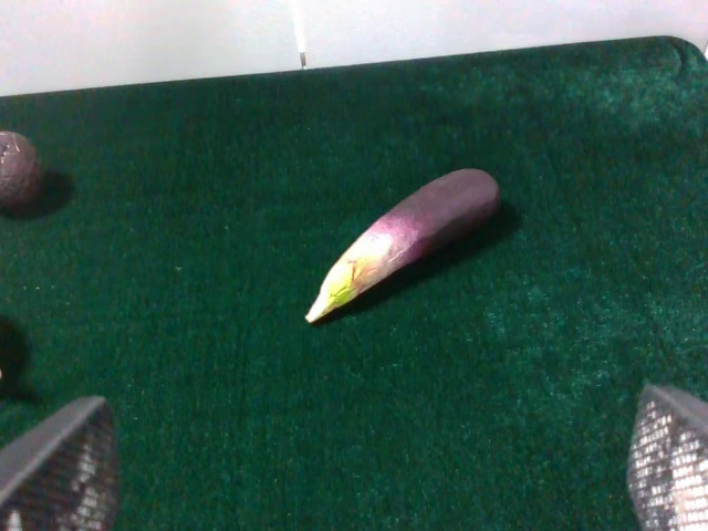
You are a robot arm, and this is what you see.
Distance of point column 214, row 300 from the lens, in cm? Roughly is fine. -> 48 centimeters
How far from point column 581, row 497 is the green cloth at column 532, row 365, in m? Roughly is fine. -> 0.09 meters
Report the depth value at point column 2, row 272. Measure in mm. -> 511 millimeters
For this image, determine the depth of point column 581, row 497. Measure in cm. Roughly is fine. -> 38 centimeters
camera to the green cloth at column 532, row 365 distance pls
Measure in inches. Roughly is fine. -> 17 inches
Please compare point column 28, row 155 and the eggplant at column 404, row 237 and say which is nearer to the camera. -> the eggplant at column 404, row 237
